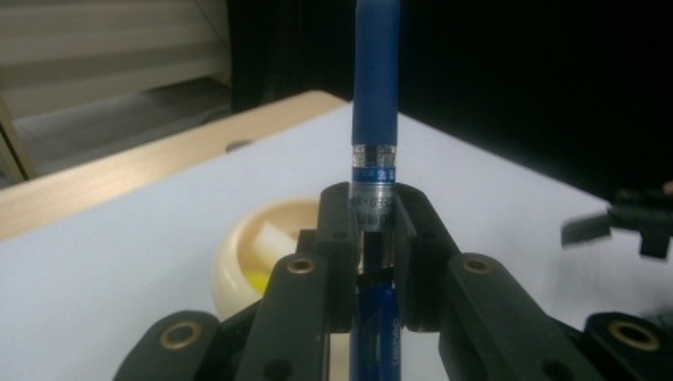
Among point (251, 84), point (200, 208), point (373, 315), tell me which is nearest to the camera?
point (373, 315)

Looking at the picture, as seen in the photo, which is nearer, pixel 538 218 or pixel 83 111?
pixel 538 218

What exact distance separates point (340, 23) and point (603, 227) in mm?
1001

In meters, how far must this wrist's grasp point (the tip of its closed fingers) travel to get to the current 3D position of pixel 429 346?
0.186

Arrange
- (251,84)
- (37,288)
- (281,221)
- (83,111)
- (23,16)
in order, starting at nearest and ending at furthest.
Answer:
(281,221) < (37,288) < (23,16) < (251,84) < (83,111)

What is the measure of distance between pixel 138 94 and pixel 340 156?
6.210ft

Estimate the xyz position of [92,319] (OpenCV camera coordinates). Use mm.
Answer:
(-165, 87, 230)

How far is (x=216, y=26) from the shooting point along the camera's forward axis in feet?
5.297

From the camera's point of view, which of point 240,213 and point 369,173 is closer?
point 369,173

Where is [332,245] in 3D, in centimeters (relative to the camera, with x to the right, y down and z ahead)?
(-0.1, 1.1, 7.1)

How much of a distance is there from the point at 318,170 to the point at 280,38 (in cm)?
110.1

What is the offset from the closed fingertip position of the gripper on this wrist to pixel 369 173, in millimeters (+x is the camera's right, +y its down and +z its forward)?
(-2, -12, -29)

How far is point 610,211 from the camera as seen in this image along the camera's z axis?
28.8 cm

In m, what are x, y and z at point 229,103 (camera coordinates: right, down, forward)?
(-0.627, -0.507, 2.005)

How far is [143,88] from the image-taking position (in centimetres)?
145.7

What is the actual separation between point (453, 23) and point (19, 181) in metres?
1.515

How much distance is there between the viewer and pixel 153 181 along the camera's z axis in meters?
0.384

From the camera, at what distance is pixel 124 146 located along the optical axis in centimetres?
152.5

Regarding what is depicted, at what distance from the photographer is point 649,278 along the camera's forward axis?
35.3cm

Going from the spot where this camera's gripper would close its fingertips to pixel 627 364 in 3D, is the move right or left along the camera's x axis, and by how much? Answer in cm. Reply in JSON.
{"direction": "right", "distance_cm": 3.2}

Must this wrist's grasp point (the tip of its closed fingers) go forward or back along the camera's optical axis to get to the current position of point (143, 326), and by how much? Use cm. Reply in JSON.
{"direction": "forward", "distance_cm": 11.9}

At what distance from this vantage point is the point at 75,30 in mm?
1171

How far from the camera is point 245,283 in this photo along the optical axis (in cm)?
15.8

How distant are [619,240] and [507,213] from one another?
13.4 centimetres

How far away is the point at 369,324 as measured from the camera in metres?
0.084

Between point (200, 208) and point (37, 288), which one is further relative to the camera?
point (200, 208)

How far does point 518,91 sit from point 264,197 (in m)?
0.550
